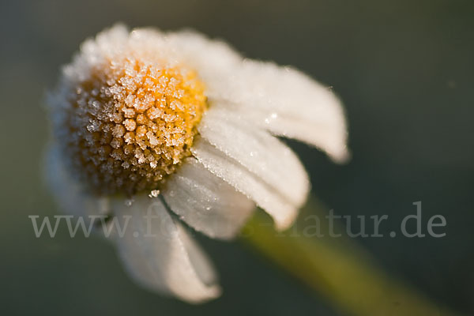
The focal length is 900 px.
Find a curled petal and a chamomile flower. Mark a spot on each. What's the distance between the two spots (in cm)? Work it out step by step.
Curled petal: pixel (288, 105), depth: about 4.7 cm
Chamomile flower: pixel (182, 146), depth: about 4.3 cm
Gap in the image plane: about 0.6 cm
Depth gap = 4.7 - 4.3 = 0.4 cm
Distance = sqrt(gap in the image plane^2 + depth gap^2) = sqrt(0.6^2 + 0.4^2) = 0.7 cm
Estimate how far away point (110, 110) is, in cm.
4.3
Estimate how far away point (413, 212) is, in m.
0.063
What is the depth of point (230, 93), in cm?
4.5
